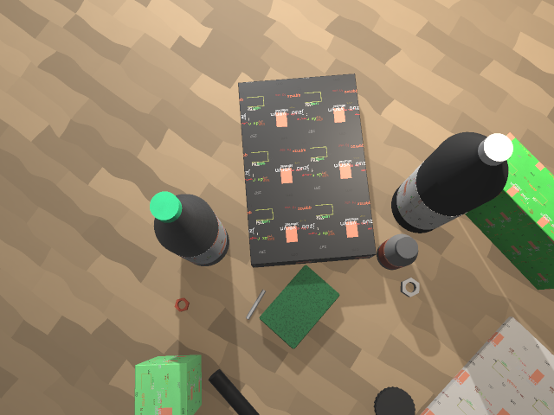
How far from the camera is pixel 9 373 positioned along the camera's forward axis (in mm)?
790

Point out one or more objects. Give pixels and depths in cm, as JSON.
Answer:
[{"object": "sponge", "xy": [299, 306], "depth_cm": 77.7}, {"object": "nut", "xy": [414, 284], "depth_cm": 80.3}]

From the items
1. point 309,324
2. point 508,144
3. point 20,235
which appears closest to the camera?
point 508,144

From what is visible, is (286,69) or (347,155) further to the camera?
(286,69)

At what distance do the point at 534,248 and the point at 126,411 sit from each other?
636 millimetres

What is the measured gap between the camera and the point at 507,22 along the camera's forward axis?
89.8 cm

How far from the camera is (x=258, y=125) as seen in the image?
0.803m

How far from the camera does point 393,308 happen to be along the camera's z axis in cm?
80.6

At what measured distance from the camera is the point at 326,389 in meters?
0.783

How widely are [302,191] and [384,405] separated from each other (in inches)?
13.30

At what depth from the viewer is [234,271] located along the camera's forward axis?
818mm

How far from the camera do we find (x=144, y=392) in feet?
2.167

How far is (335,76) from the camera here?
2.684ft

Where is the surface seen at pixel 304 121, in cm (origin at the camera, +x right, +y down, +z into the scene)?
(4.2, -13.3, 80.4)

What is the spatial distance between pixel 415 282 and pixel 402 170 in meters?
0.182

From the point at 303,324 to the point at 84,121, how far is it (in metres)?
0.489

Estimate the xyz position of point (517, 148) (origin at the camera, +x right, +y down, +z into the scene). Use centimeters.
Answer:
(31.9, -7.9, 69.1)

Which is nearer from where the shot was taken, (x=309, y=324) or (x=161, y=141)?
(x=309, y=324)
